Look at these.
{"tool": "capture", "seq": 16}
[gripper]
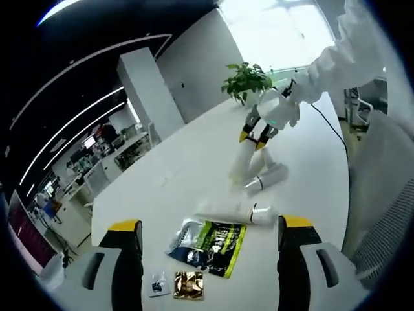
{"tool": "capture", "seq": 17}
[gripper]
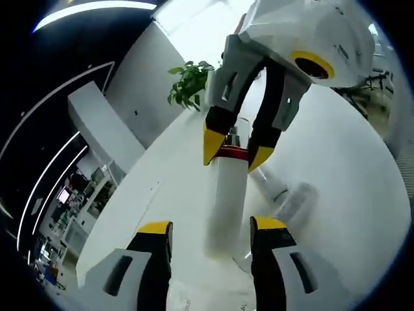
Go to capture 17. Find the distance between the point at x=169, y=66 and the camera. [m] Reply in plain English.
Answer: The camera is 2.07 m from the point at x=169, y=66.
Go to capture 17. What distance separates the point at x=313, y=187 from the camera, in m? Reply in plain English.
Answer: 0.15 m.
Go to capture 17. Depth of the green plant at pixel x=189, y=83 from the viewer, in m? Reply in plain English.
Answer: Maybe 0.70 m.
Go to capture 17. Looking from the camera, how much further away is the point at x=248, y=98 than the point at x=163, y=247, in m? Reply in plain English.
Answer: It's 0.51 m farther away.
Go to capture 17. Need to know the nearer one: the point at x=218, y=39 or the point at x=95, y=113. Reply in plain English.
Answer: the point at x=218, y=39
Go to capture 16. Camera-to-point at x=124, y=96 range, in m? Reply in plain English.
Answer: 4.20 m.
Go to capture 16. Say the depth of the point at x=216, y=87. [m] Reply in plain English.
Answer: 2.75 m, roughly.
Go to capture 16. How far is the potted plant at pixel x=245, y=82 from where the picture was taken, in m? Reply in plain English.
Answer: 0.83 m.
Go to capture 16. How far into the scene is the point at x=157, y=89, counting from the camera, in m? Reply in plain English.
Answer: It's about 2.58 m away.
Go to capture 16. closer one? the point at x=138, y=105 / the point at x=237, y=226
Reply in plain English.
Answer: The point at x=237, y=226, I think.
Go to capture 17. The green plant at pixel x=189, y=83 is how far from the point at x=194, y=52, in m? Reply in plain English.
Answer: Somewhere around 1.75 m.
